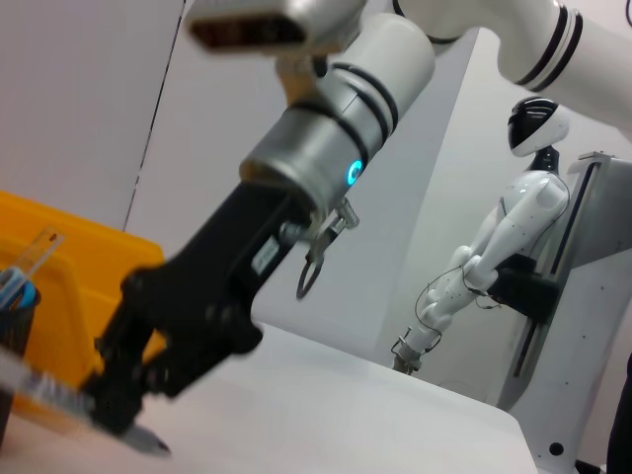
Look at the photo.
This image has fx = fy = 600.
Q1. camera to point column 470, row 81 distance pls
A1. Somewhere near 99.9 in.

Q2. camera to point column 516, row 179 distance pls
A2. Somewhere near 82.3 in.

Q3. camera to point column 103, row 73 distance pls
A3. Somewhere near 28.8 in.

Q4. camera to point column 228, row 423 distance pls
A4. Somewhere near 20.1 in.

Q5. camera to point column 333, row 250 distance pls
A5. Somewhere near 32.6 in.

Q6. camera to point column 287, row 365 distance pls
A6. Somewhere near 27.2 in.

